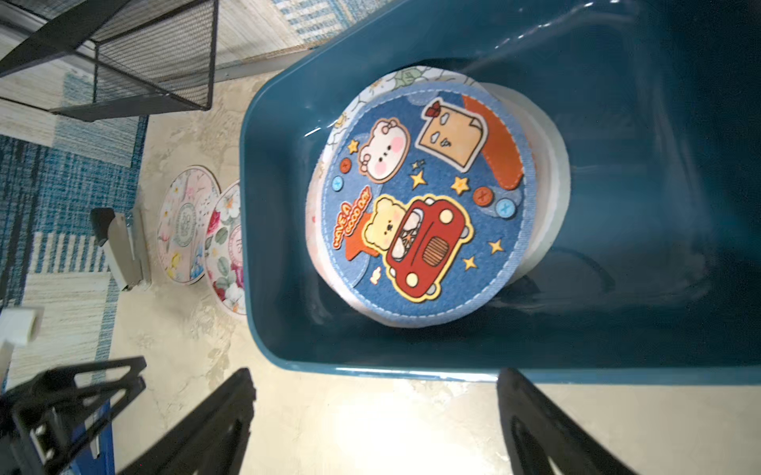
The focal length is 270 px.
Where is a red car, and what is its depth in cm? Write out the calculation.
Location: (434, 230)
Endpoints: (400, 291), (452, 200)
Apparent span = sqrt((452 - 400)**2 + (291 - 200)**2) = 105 px
Actual span ~ 7.9 cm
Distance from the camera = focal length * actual span / apparent span = 270 * 7.9 / 105 = 20.3 cm
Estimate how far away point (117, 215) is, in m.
0.483
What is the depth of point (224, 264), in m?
0.380
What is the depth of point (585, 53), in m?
0.205
